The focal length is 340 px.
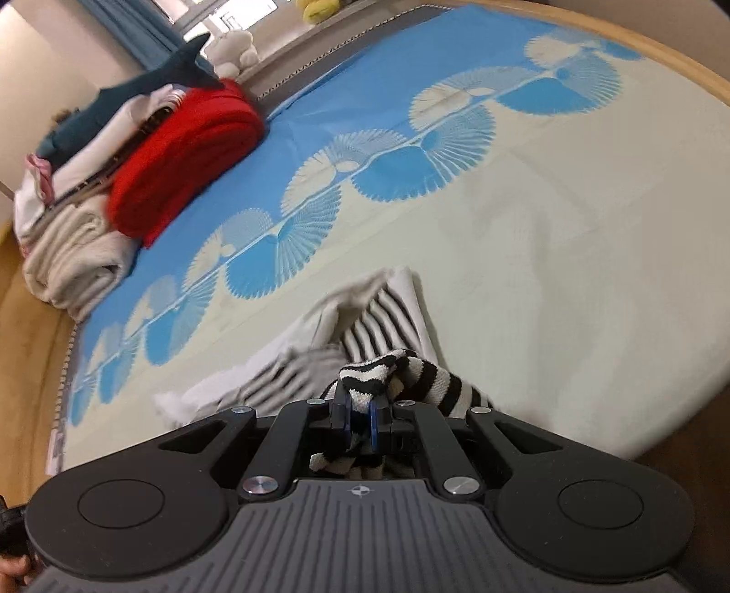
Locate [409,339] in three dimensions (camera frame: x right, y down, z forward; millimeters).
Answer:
(46, 33, 330)

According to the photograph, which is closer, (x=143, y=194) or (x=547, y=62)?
(x=547, y=62)

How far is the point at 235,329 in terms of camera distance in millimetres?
518

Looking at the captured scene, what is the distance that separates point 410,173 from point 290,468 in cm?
48.8

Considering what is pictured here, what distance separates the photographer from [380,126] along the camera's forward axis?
602 mm

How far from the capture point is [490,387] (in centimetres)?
28.3

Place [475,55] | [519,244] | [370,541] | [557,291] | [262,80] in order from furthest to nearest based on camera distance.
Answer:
[262,80] → [475,55] → [519,244] → [557,291] → [370,541]

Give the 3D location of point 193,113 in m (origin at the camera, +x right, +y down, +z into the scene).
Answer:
(-0.505, -0.572, 0.806)

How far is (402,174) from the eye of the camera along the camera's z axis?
491 mm

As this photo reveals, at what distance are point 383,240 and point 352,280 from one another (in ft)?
0.23

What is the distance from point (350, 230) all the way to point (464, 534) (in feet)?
1.53

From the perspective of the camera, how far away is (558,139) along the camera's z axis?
0.37 metres

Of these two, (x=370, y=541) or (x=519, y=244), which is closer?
(x=370, y=541)

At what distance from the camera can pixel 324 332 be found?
35.0 centimetres

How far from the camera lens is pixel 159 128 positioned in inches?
32.37

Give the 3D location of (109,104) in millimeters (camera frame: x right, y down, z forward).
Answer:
(-893, -708, 786)

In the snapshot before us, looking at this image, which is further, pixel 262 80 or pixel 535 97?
pixel 262 80

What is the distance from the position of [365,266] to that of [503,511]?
0.40 m

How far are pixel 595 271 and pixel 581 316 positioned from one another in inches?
2.04

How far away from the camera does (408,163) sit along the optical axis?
499 millimetres

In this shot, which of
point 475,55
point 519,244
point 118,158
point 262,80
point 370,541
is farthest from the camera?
point 262,80

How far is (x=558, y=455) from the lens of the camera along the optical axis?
0.199 ft

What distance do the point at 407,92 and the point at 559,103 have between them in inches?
13.51
